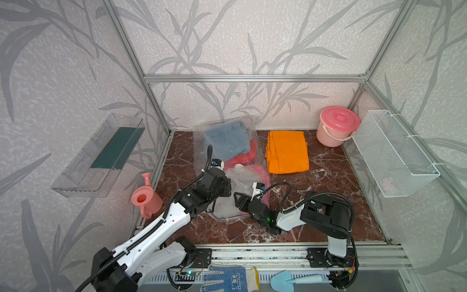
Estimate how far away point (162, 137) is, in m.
1.223
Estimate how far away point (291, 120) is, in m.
1.222
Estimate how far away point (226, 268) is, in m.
0.723
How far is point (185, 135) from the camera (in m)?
1.212
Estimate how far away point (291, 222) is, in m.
0.602
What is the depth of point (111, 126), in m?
0.761
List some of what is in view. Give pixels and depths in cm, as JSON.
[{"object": "blue folded towel", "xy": [228, 140], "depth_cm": 103.9}, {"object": "pink watering can", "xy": [149, 201], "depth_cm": 79.7}, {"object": "pink lidded bucket", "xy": [337, 124], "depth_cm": 100.0}]
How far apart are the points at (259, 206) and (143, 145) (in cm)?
74.2
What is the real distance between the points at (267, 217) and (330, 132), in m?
0.628
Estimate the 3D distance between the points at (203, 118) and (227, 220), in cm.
66.7
